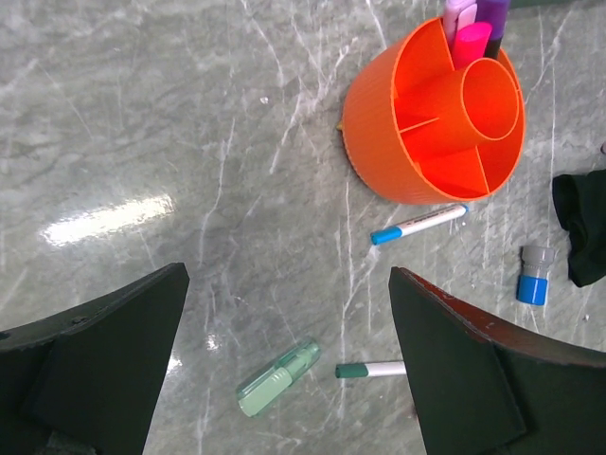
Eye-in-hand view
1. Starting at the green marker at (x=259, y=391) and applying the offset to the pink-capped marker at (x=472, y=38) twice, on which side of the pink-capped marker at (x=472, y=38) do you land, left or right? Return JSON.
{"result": "right"}
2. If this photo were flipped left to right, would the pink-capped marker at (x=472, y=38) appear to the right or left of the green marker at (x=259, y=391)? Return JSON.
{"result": "left"}
